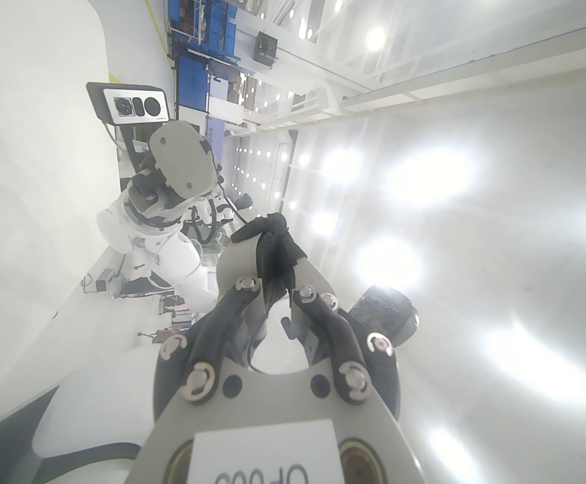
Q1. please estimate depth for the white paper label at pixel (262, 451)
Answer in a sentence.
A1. It's about 0.05 metres away.

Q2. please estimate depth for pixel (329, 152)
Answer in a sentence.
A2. It's about 5.51 metres away.

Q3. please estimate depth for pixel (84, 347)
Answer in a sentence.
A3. It's about 2.01 metres away.

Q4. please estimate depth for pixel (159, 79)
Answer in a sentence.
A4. It's about 3.82 metres away.

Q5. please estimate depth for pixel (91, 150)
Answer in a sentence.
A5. It's about 0.52 metres away.

